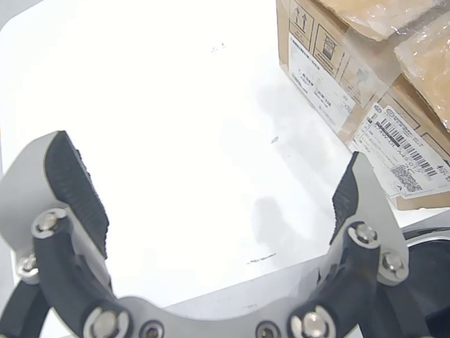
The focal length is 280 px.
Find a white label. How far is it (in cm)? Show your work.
Position in the image: (328, 97)
Edges: (289, 56), (346, 118)
Span in pixels = sqrt((346 - 289)^2 + (118 - 56)^2) = 84 px
Real span: about 9.3 cm
Distance from the camera = focal length * real span / span in pixels = 280 * 9.3 / 84 = 31.0 cm
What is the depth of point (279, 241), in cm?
32.5
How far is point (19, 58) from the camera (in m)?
0.506
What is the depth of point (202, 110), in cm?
39.3
